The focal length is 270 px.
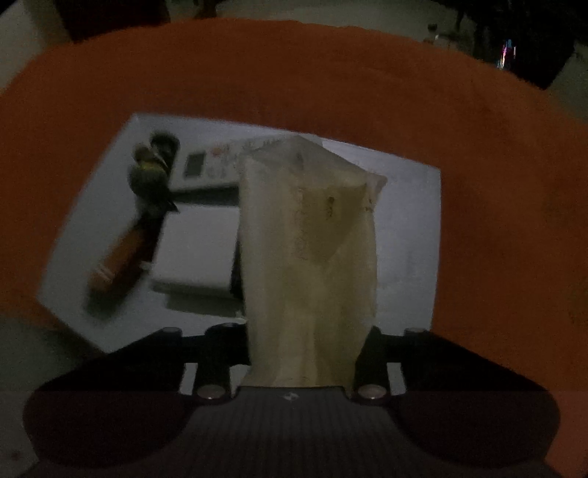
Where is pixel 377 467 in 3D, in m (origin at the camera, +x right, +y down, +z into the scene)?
(0.014, 0.036, 0.034)

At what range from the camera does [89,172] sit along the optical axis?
27.4cm

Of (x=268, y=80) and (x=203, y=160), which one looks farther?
(x=268, y=80)

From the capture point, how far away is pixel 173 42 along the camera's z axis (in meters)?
0.387

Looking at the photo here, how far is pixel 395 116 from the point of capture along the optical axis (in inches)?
12.31

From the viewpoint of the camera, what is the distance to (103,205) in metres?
0.246

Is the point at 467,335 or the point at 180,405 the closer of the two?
the point at 180,405

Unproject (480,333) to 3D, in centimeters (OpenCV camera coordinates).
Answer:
(18.7, 8.0, 22.2)

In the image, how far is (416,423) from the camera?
0.044 meters

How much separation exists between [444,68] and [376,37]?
5.74 inches

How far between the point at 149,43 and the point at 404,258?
63.9 cm

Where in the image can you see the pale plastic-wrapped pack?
[312, 257]

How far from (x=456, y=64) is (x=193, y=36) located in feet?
1.762

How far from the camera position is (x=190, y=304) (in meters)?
0.215

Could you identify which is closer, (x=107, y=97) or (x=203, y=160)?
(x=203, y=160)

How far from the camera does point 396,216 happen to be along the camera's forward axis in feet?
0.815

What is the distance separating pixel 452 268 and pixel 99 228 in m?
0.369

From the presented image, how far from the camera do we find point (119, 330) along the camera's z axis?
205 millimetres
